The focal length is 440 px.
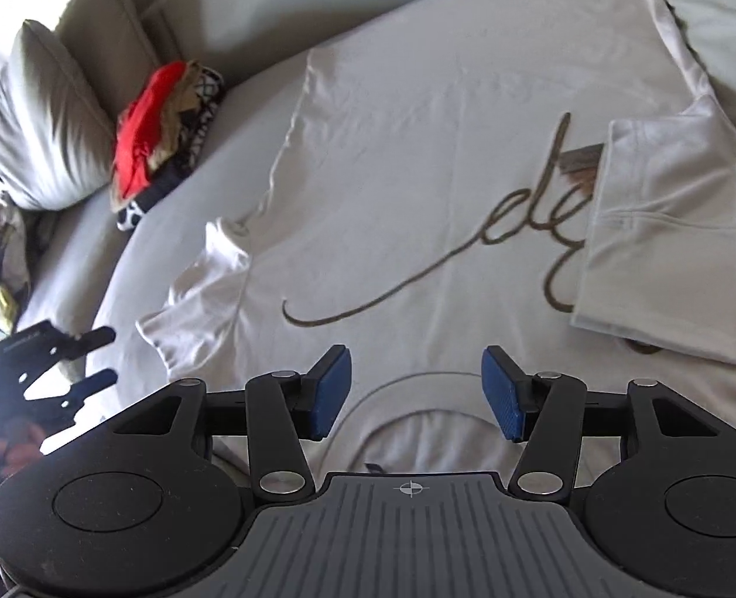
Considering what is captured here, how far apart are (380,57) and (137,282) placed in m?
0.444

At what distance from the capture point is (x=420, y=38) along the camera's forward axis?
17.29 inches

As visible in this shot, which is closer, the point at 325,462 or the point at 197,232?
the point at 325,462

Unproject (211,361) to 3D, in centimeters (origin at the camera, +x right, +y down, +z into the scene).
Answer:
(-13.1, 5.3, 34.6)

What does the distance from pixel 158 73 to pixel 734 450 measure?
2.896 ft

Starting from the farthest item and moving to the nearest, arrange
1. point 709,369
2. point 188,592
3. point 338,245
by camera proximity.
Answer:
point 338,245
point 709,369
point 188,592

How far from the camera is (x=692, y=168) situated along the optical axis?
193mm

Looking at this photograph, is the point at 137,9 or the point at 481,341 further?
the point at 137,9

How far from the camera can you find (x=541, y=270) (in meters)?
0.228

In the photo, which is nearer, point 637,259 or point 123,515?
point 123,515

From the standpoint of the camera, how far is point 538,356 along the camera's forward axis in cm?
20.5

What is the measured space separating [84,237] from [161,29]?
52.0 centimetres

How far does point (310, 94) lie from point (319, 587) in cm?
56.4

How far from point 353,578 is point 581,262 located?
0.215 metres

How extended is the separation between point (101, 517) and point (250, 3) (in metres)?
0.786

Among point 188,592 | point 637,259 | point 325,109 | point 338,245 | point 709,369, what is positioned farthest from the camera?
point 325,109

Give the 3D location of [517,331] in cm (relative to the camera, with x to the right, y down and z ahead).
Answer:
(7.8, 1.8, 21.9)

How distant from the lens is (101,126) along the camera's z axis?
0.827 m

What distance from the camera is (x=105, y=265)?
77.0 cm

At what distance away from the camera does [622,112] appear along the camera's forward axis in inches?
10.11

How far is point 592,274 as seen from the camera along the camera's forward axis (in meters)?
0.206

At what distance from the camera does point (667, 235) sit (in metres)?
0.191

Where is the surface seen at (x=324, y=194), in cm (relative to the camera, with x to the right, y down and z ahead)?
(-4.0, -9.4, 38.8)
